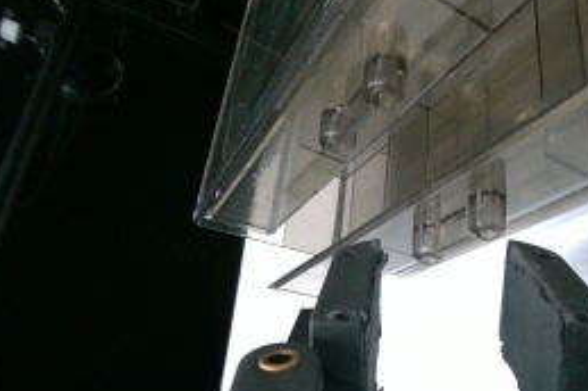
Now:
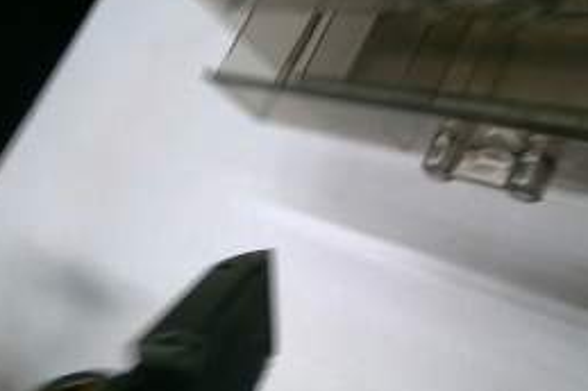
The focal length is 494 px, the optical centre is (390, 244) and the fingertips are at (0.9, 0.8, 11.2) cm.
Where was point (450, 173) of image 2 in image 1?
[437, 253]
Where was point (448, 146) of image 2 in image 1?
[426, 231]
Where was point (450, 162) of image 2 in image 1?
[434, 243]
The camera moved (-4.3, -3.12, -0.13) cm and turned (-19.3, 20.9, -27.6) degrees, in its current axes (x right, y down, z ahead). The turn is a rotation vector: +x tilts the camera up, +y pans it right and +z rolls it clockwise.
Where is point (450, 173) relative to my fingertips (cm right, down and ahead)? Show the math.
Same point in image 1: (437, 253)
Lens distortion: small
Without the rotation = (437, 253) rotated by (19.3, -20.9, 27.6) degrees = (289, 61)
Parallax in x = 289 - 450 = -161 px
Pixels from centre = 289 - 390 = -101 px
Depth = (focal length * move right - pixels from centre * move ahead) / parallax = (494 * (-4.3) - (-101) * (-0.13)) / (-161) = (-2124.2 - 13.13) / (-161) = -2137.33 / (-161) = 13.3 cm
Right of the camera = (x - centre x) * depth / focal length = (450 - 390) * 13.3 / 494 = 1.6 cm
Down from the camera = (y - centre y) * depth / focal length = (173 - 244) * 13.3 / 494 = -1.9 cm
From the fingertips = (right, down, depth) - fingertips = (1.6, -1.9, 13.3) - (0.9, 0.8, 11.2) = (0.7, -2.7, 2.1) cm
Is that point where the fingertips would close? no
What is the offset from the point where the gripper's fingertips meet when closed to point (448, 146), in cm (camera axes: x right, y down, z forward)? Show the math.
Same point in image 1: (426, 231)
Lens distortion: small
Without the rotation = (426, 231) rotated by (19.3, -20.9, 27.6) degrees = (289, 32)
Parallax in x = 289 - 448 = -159 px
Pixels from centre = 289 - 390 = -101 px
Depth = (focal length * move right - pixels from centre * move ahead) / parallax = (494 * (-4.3) - (-101) * (-0.13)) / (-159) = (-2124.2 - 13.13) / (-159) = -2137.33 / (-159) = 13.4 cm
Right of the camera = (x - centre x) * depth / focal length = (448 - 390) * 13.4 / 494 = 1.6 cm
Down from the camera = (y - centre y) * depth / focal length = (146 - 244) * 13.4 / 494 = -2.7 cm
From the fingertips = (right, down, depth) - fingertips = (1.6, -2.7, 13.4) - (0.9, 0.8, 11.2) = (0.7, -3.5, 2.2) cm
Is that point where the fingertips would close? no
